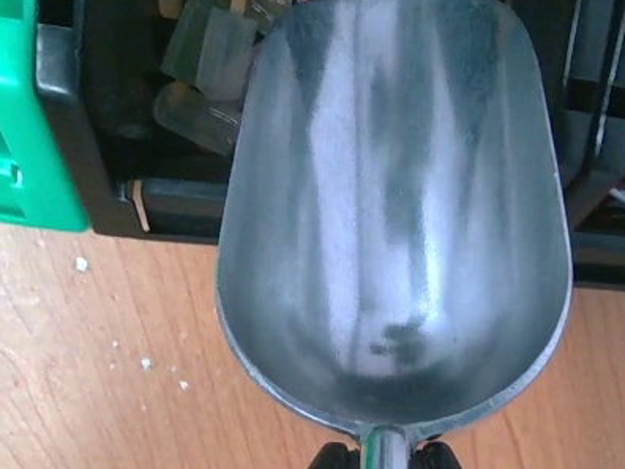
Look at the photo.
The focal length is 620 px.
Input: What distance is the point at (521, 201) from the camera at? Report lengths in centimetres. Answer in JSON.
Output: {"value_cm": 10.3}
Input: Let me know whether the point at (60, 352) is farther from the camera than 10 centimetres. Answer in JSON.
Output: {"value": true}
Input: If I'm looking through this camera, how far away is the point at (70, 465)? Report lengths in centimetres. Answer in JSON.
Output: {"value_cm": 23.3}
Input: From the point at (521, 201), how far is the point at (621, 324)? Report lengths in centimetres. Answer in JSON.
Output: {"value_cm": 15.8}
Input: From the point at (497, 54), how far is the point at (488, 168)? Report lengths in centimetres. Answer in JSON.
Output: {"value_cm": 2.6}
Input: Is the point at (245, 436) farther from the camera than the point at (497, 54), or is it the other way around? Answer in JSON.
Output: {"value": "point at (245, 436)"}
Input: how far is it the point at (60, 352) to the point at (245, 436)
Report lengths in centimetres. Answer in JSON.
Output: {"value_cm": 7.2}
